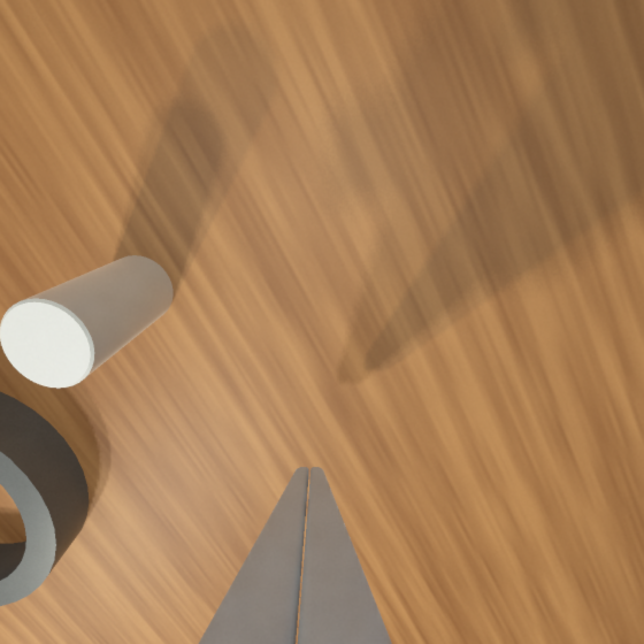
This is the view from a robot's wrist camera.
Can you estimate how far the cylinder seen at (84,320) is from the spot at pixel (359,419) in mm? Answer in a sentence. The direct distance between the spot at pixel (359,419) and the cylinder seen at (84,320) works out to 107 mm.
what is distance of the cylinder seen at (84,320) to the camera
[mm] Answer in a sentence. The depth of the cylinder seen at (84,320) is 115 mm.
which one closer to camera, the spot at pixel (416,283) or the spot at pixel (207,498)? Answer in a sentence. Out of the spot at pixel (416,283) and the spot at pixel (207,498), closest to the camera is the spot at pixel (416,283).
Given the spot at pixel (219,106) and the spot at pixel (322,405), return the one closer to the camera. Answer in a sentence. Between the spot at pixel (219,106) and the spot at pixel (322,405), the one that comes first in depth is the spot at pixel (219,106).
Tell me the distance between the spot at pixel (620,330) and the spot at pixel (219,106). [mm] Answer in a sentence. distance from the spot at pixel (620,330) to the spot at pixel (219,106) is roughly 158 mm
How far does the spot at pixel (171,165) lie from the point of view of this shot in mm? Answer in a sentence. Relative to the camera, the spot at pixel (171,165) sits at a depth of 152 mm.
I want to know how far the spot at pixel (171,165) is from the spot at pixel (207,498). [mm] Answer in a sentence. Measured point to point, the spot at pixel (171,165) and the spot at pixel (207,498) are 140 mm apart.
